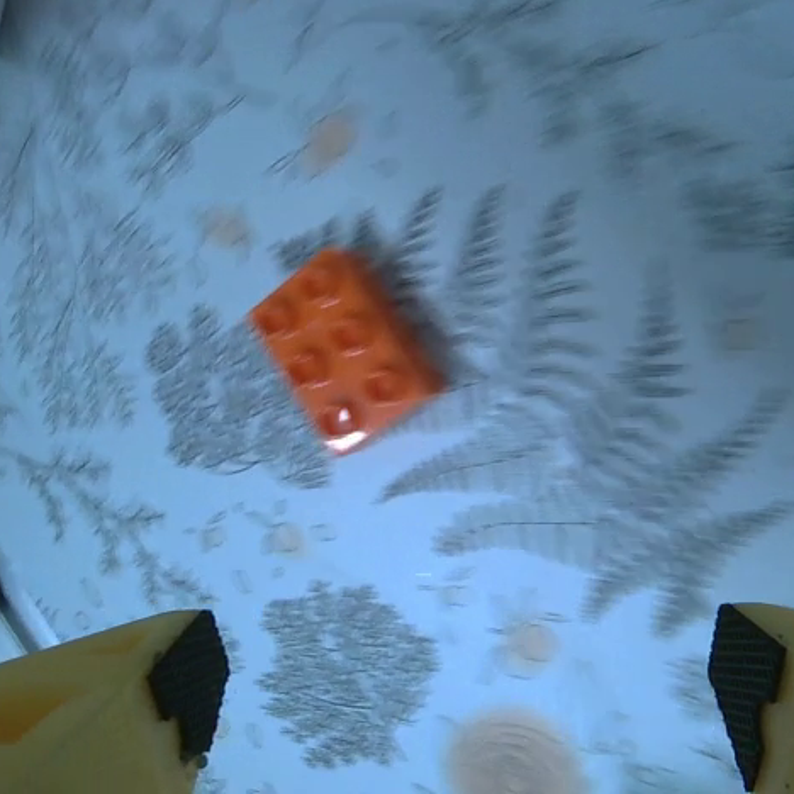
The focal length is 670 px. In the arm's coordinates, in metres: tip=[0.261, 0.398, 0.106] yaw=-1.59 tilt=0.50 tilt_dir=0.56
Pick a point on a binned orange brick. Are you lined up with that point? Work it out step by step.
Binned orange brick: pixel (357, 369)
Spot straight below the gripper: (561, 508)
Gap right in the image ~ -0.050 m
Gap up in the image ~ 0.039 m
Image right, in the arm's axes = (cos(yaw), sin(yaw)) = (cos(-1.59), sin(-1.59)) = (-0.019, -1.000)
Image up, in the arm's axes = (-sin(yaw), cos(yaw)) = (1.000, -0.019)
Move = gap right * image right + gap up * image up = -0.050 * (-0.019, -1.000) + 0.039 * (1.000, -0.019) = (0.040, 0.049) m
Target = tip + move = (0.261, 0.398) + (0.040, 0.049) = (0.301, 0.447) m
Length of the move = sqrt(0.040**2 + 0.049**2) = 0.063 m
Lined up (within 0.02 m)? 0.063 >= 0.02, so no
